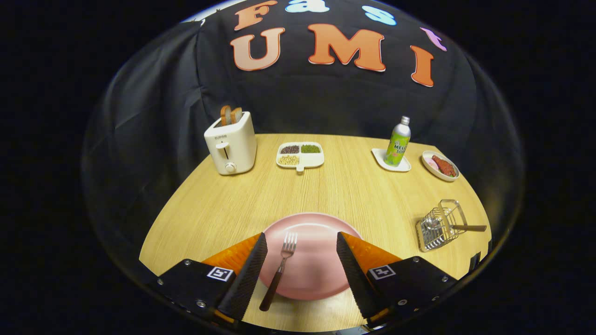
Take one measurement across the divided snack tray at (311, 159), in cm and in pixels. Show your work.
Physical span ~ 16.1 cm
Edges: (276, 156), (323, 156)
Span in pixels = 323 - 276 = 47 px
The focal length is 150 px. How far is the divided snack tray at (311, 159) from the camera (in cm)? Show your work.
Distance from the camera = focal length * physical span / span in pixels = 150 * 16.1 / 47 = 51.4 cm
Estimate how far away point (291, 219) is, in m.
0.30
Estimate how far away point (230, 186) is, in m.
0.41
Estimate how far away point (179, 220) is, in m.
0.30
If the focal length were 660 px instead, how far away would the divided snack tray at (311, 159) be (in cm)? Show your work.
Distance from the camera = focal length * physical span / span in pixels = 660 * 16.1 / 47 = 226.1 cm
